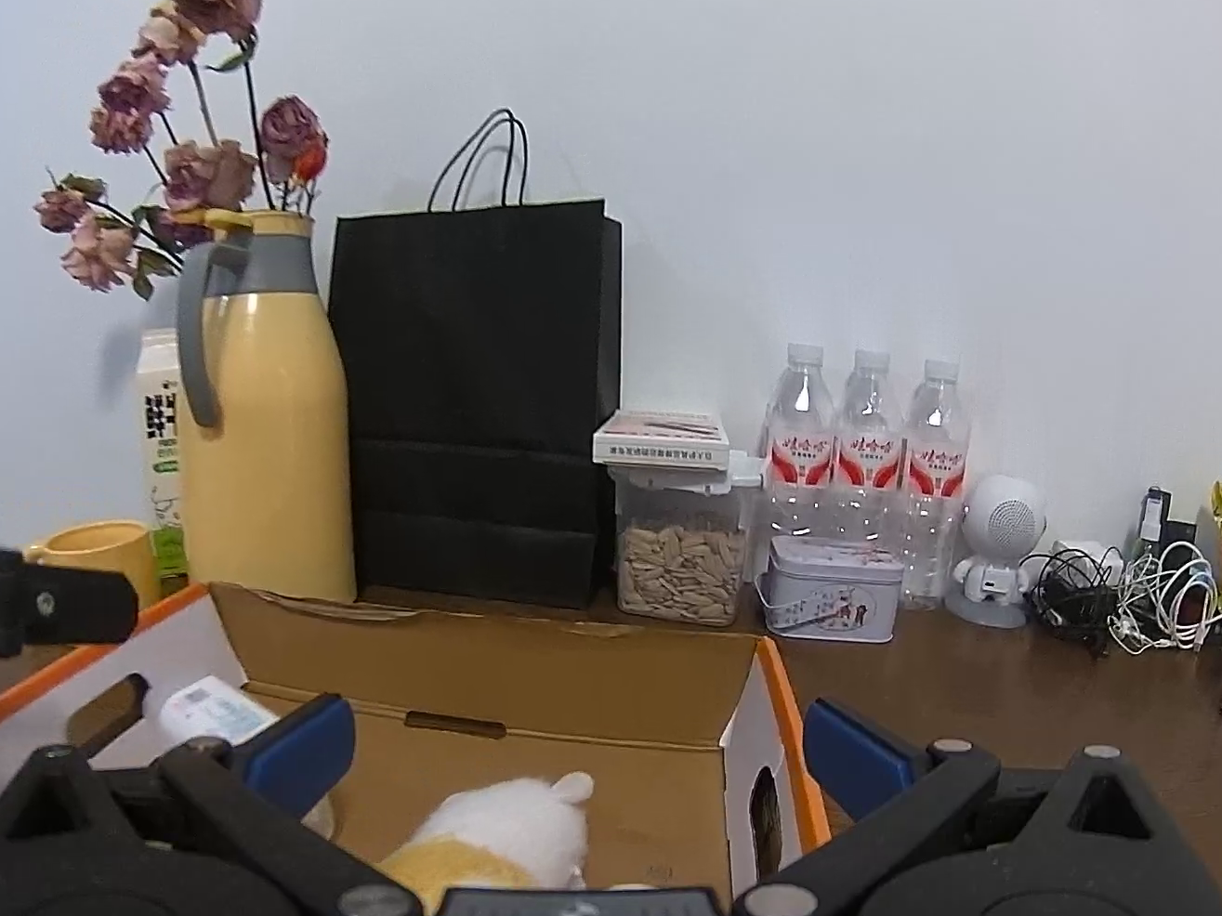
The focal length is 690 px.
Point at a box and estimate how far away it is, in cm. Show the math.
Position in the image: (824, 590)
Endpoints: (823, 639), (839, 544)
Apparent span = sqrt((839 - 823)^2 + (639 - 544)^2) = 96 px
Physical span: about 7.5 cm
Depth = focal length * physical span / apparent span = 690 * 7.5 / 96 = 53.9 cm
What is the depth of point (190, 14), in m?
0.326
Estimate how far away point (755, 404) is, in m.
0.613
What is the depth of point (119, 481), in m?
0.782
